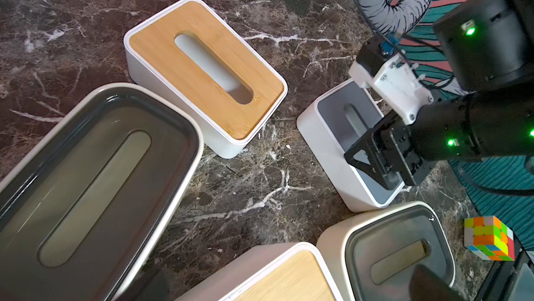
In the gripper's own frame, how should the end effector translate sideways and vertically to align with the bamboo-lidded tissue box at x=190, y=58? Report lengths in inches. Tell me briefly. You'd move 4.6 in to the left and 1.2 in up.
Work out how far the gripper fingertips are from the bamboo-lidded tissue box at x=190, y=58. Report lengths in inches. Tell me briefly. 11.0 in from the fingertips.
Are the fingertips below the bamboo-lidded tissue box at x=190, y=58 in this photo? Yes.
